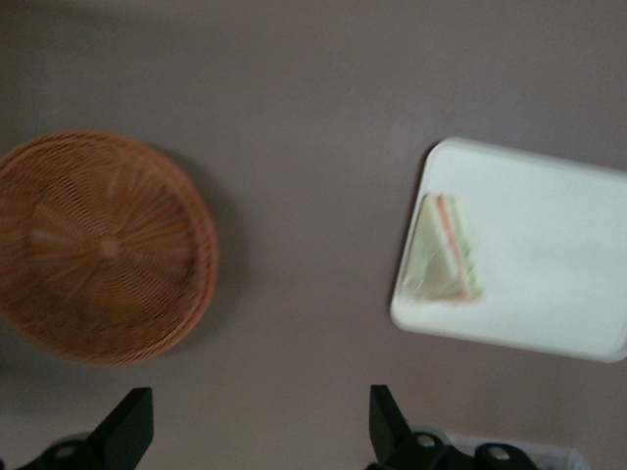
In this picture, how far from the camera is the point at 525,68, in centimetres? ~48.2 centimetres
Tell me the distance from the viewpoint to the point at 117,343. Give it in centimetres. ~49.9 centimetres
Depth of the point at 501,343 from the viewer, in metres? ~0.560 metres
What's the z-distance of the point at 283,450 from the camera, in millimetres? ~583 millimetres
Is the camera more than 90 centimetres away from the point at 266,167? No
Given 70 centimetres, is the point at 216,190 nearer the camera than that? Yes
